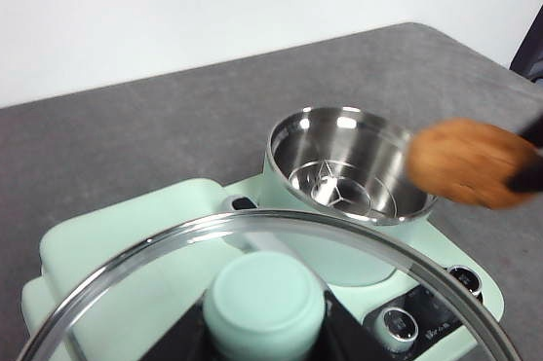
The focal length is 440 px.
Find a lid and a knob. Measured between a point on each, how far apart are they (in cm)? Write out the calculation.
Lid: pixel (126, 334), depth ≈ 30.5 cm
Knob: pixel (395, 326), depth ≈ 35.0 cm
Difference in the image plane ≈ 19.8 cm
Depth difference = 35.0 - 30.5 = 4.5 cm
Distance = sqrt(difference in the image plane^2 + depth difference^2) = sqrt(19.8^2 + 4.5^2) = 20.3 cm
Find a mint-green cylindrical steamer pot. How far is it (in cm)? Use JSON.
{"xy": [333, 162], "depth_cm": 46.2}
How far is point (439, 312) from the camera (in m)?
0.385
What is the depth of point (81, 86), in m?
0.646
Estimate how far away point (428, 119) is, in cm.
72.2
